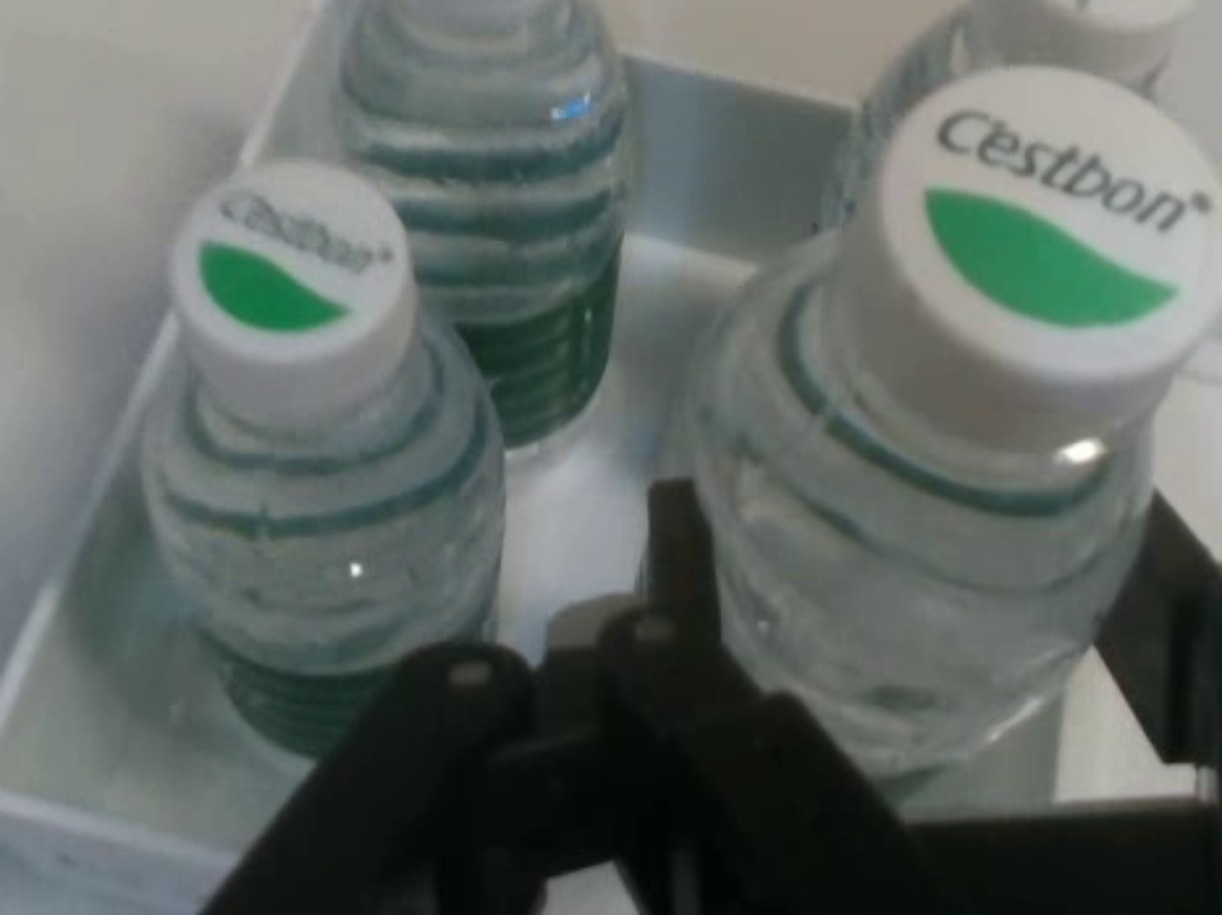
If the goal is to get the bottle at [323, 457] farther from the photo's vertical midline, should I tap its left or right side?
right

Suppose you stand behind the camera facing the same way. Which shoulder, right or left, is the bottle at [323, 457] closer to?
left

